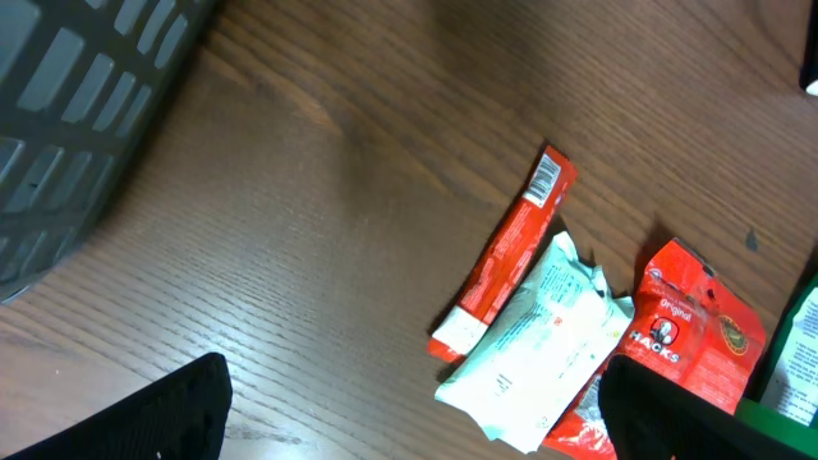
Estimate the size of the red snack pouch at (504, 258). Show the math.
Actual span ≈ 15.4 cm
Endpoints: (445, 359), (565, 158)
Span in pixels = sqrt((565 - 445)^2 + (359 - 158)^2) = 234 px
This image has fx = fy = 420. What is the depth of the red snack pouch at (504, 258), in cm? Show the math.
Distance = focal length * actual span / span in pixels = 420 * 15.4 / 234 = 27.6 cm
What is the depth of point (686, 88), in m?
0.299
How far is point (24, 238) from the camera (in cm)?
15.5
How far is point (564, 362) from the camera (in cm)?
26.4
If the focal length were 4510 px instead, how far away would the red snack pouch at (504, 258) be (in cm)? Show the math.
Distance = focal length * actual span / span in pixels = 4510 * 15.4 / 234 = 296.8 cm
